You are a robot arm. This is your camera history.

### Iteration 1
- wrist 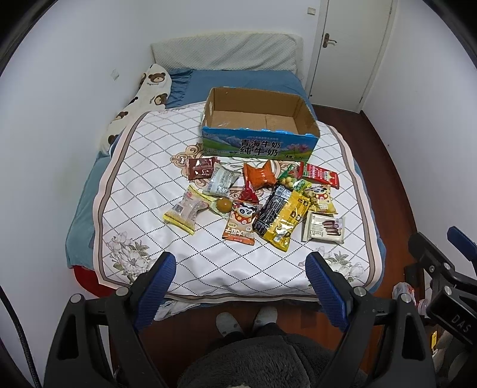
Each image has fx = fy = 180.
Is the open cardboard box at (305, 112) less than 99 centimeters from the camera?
Yes
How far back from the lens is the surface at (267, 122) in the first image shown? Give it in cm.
57.8 centimeters
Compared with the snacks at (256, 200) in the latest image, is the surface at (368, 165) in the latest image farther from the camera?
Yes

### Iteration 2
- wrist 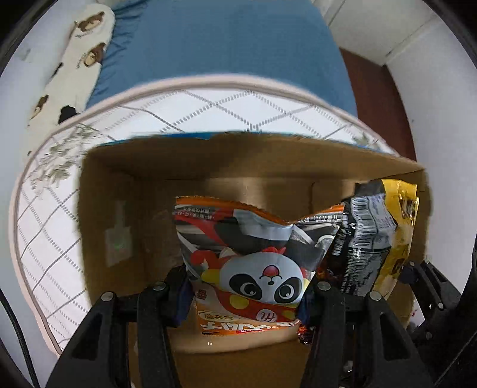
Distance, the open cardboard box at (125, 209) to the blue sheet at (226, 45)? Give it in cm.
75.1 centimeters
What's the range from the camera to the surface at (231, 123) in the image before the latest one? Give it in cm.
56.3 centimeters
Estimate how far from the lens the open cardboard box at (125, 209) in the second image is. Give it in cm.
12.8 centimeters
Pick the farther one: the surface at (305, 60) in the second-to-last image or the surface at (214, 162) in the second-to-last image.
The surface at (305, 60) in the second-to-last image
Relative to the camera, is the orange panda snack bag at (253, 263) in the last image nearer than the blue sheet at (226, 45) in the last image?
Yes
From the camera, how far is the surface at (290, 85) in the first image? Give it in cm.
135.1 centimeters
